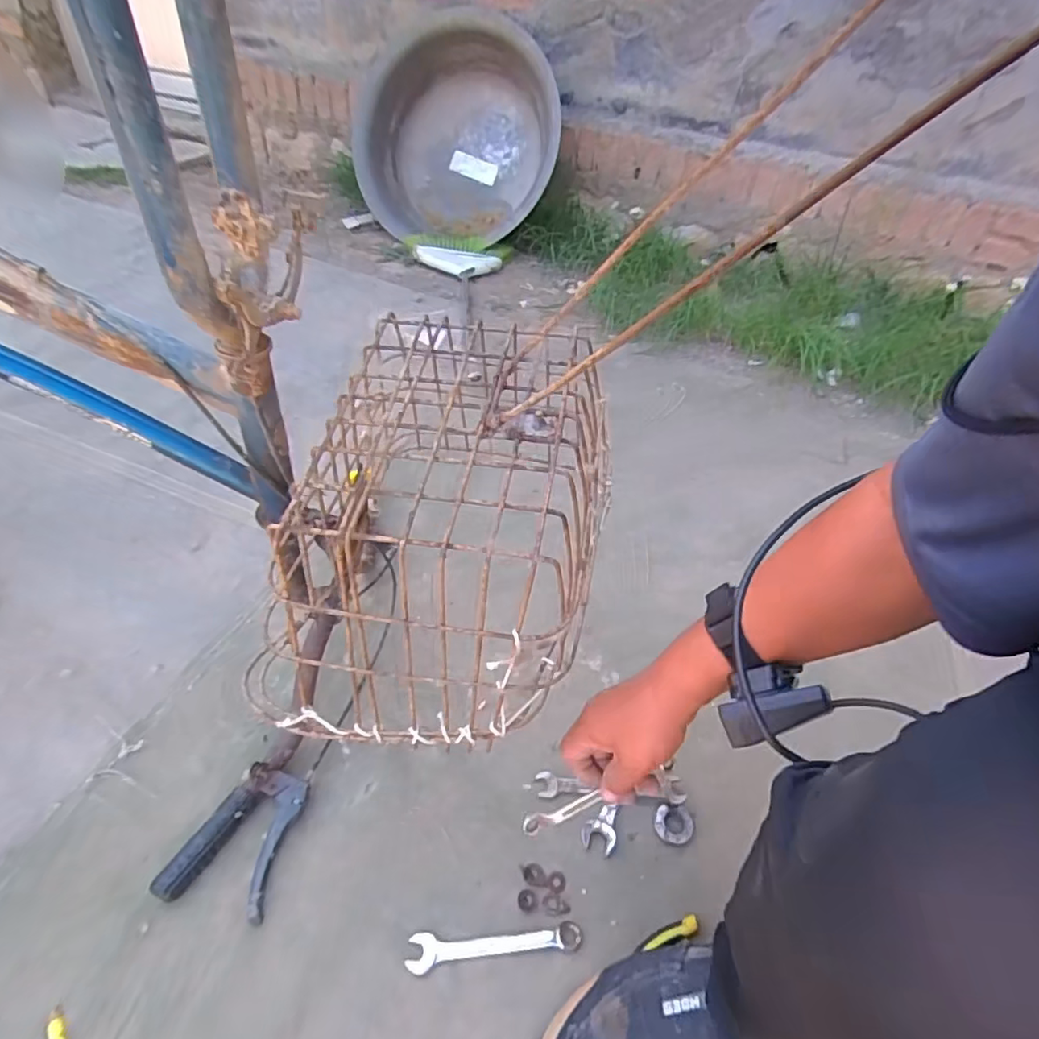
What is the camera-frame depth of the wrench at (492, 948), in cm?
52.2
